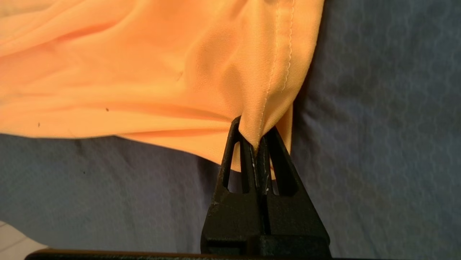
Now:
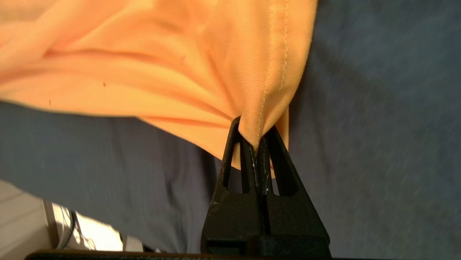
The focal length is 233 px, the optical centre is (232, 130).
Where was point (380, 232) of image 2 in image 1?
out of view
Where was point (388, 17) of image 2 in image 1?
[407, 141]
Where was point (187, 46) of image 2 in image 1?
[205, 150]
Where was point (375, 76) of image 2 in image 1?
[396, 194]
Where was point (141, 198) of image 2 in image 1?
out of view
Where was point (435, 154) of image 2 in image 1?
out of view
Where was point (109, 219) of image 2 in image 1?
out of view
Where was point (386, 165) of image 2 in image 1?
out of view
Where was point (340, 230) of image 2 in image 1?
out of view
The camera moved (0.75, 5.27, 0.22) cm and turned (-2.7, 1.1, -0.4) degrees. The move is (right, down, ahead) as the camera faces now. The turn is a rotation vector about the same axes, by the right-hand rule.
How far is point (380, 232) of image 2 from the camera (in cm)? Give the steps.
Match in image 1: out of view, so can't triangulate
Depth ≈ 13.5 cm
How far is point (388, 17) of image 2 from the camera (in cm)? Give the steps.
Match in image 1: (407, 141)
Lens distortion: small
Corrected for the turn = (407, 141) rotated by (2.7, -1.1, 0.4) degrees = (400, 131)
Shift in y = 131 - 17 = 114 px
Pixels from centre = 131 - 130 = 1 px
Depth = (focal length × move down - pixels from centre × move ahead) / shift = (233 × 5.27 - 1 × 0.22) / 114 = (1227.91 - 0.22) / 114 = 1227.69 / 114 = 10.8 cm
